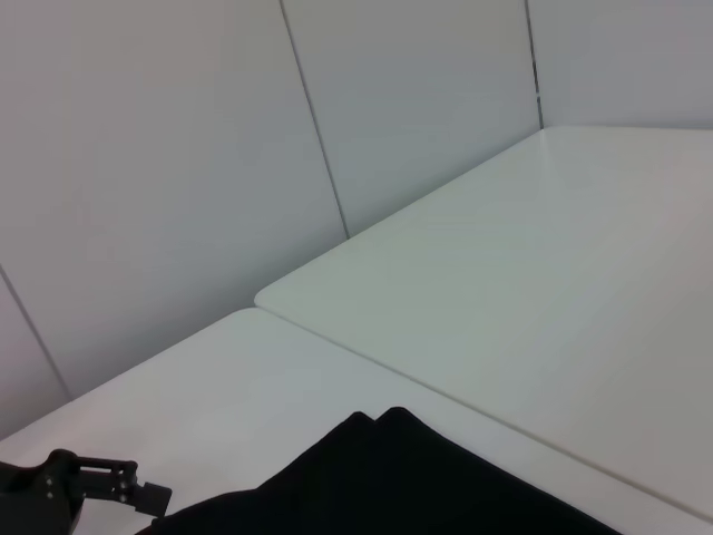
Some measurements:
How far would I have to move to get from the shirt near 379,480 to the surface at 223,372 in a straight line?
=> ~9.8 inches
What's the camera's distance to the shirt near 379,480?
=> ~18.8 inches
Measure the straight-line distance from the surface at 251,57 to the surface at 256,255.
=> ~9.3 inches
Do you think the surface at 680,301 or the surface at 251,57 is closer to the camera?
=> The surface at 680,301
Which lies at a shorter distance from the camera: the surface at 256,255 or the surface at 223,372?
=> The surface at 223,372
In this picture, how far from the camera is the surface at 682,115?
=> ~36.0 inches
